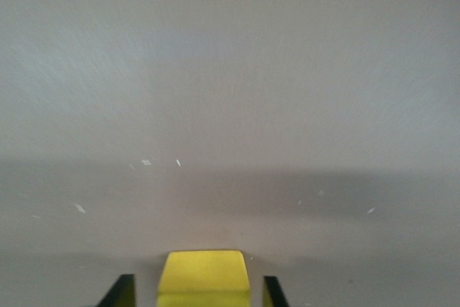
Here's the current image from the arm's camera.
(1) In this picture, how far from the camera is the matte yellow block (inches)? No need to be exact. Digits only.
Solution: 6
